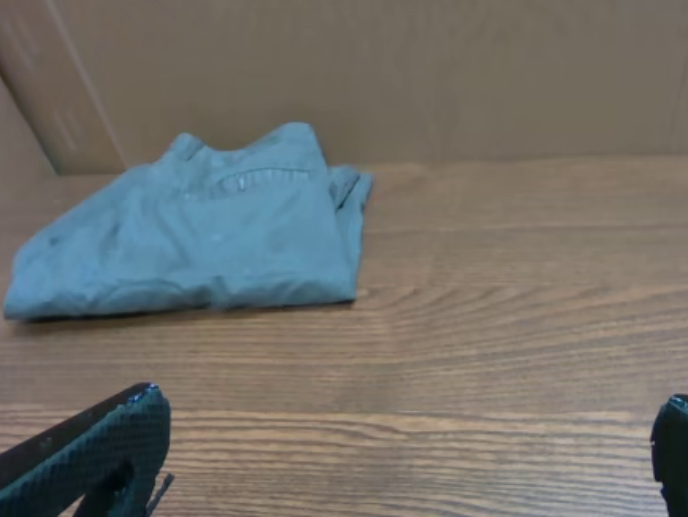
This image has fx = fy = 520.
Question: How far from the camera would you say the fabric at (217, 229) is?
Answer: ~439 millimeters.

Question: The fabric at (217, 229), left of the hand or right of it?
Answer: Left.

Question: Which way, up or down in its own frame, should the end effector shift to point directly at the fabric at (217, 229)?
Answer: Down.

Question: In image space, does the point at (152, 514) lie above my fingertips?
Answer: No.

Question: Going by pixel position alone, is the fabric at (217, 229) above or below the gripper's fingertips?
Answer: Above.

